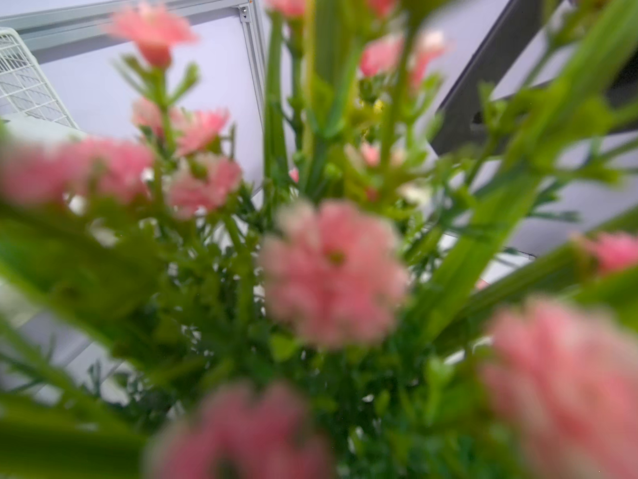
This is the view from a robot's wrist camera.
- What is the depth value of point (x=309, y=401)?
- around 3.1in
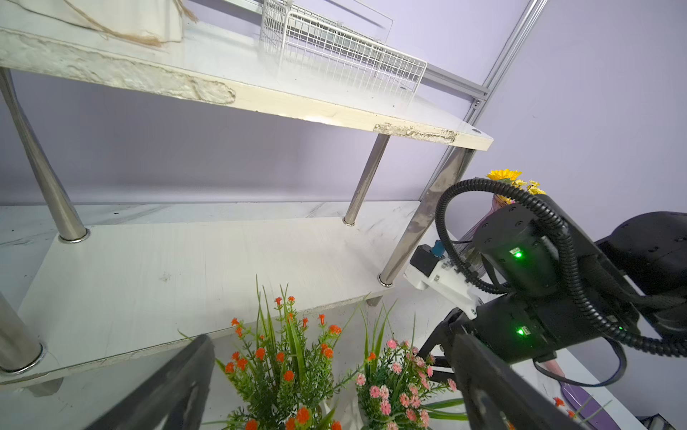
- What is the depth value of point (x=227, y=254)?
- around 15.6in
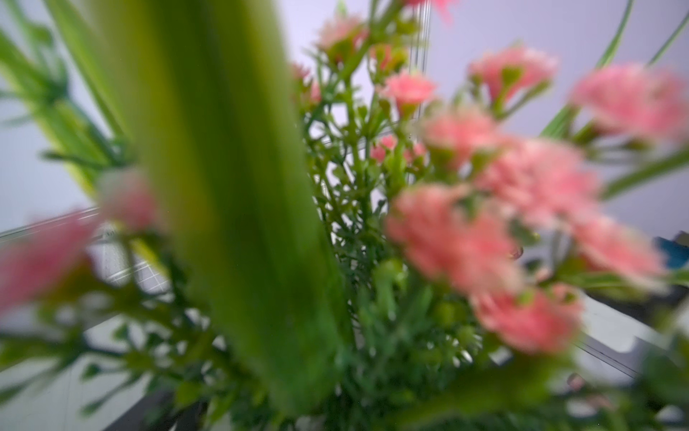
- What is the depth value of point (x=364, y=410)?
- around 2.4in
